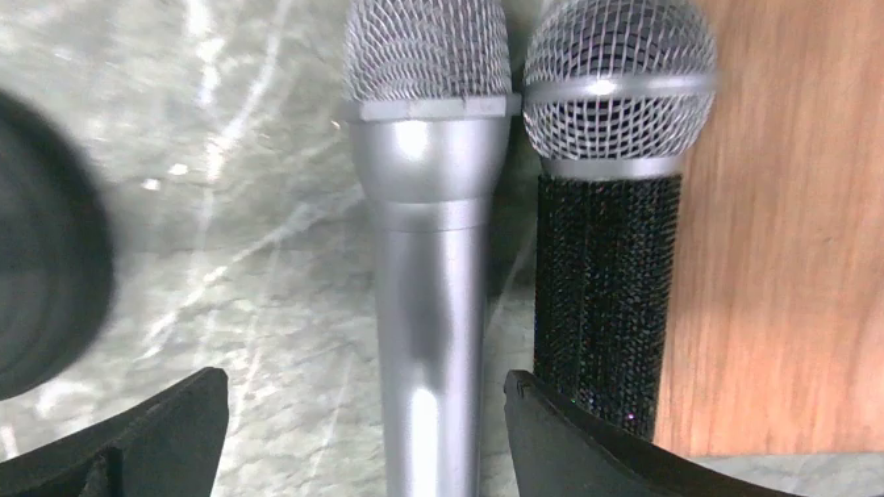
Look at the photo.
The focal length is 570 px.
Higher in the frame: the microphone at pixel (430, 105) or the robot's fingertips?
The microphone at pixel (430, 105)
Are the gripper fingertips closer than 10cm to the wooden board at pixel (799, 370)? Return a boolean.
False
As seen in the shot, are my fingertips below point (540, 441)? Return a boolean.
False
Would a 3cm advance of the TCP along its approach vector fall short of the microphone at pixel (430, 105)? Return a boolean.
True
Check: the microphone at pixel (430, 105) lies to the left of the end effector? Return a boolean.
False
